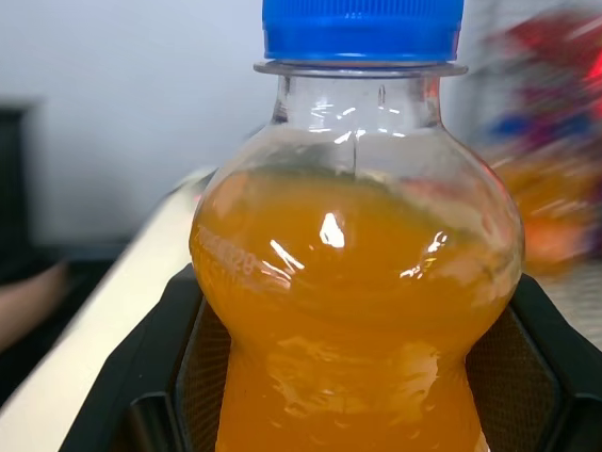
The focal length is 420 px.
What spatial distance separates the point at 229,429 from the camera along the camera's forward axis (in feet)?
0.269

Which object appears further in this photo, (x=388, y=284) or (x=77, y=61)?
(x=77, y=61)

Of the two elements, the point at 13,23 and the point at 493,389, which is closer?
the point at 493,389

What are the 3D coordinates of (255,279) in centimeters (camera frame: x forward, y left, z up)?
(6.3, 0.7, -0.8)

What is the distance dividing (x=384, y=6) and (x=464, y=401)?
0.068 metres

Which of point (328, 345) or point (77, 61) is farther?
point (77, 61)

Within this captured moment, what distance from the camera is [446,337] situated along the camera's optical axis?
64mm

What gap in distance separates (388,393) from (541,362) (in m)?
0.024

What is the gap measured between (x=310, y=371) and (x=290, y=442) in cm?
1.7

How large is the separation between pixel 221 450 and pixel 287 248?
0.051 metres

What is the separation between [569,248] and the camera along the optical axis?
15.69 inches

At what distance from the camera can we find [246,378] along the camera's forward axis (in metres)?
0.075

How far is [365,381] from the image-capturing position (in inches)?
2.69

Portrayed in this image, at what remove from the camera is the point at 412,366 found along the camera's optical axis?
67 mm

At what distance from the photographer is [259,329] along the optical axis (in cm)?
6.6

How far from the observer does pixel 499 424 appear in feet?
0.236

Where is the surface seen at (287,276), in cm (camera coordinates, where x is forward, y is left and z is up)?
(6.2, 0.2, -0.7)

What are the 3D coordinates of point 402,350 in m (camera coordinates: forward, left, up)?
(0.065, -0.016, -0.019)

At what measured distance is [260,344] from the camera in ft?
0.222

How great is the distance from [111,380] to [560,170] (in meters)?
0.427
